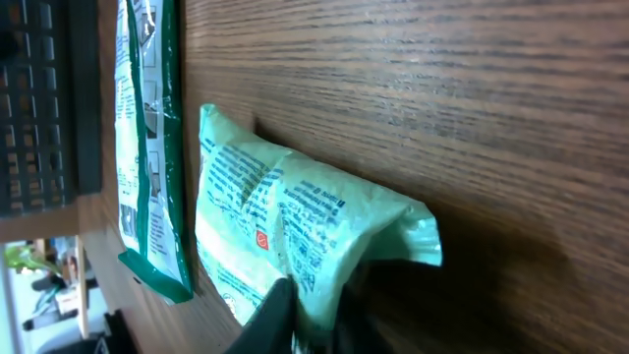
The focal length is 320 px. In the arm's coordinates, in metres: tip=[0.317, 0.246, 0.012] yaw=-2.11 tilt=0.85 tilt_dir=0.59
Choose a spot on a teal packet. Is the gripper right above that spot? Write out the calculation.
Teal packet: pixel (298, 220)
Spot straight below the gripper: (360, 271)
Error right in the picture ≈ 0.002 m
Error up in the picture ≈ 0.023 m
Picture right, in the arm's axes = (cos(yaw), sin(yaw)) = (cos(-2.11), sin(-2.11)) = (-0.513, -0.858)
Picture up, in the arm's axes = (-sin(yaw), cos(yaw)) = (0.858, -0.513)
Move = error right × picture right + error up × picture up = 0.002 × (-0.513, -0.858) + 0.023 × (0.858, -0.513) = (0.019, -0.014) m
Goal = tip + move = (0.317, 0.246) + (0.019, -0.014) = (0.336, 0.232) m
Length of the move = √(0.019² + (-0.014)²) = 0.024 m
Lined up (within 0.02 m)? 0.024 ≥ 0.02, so no
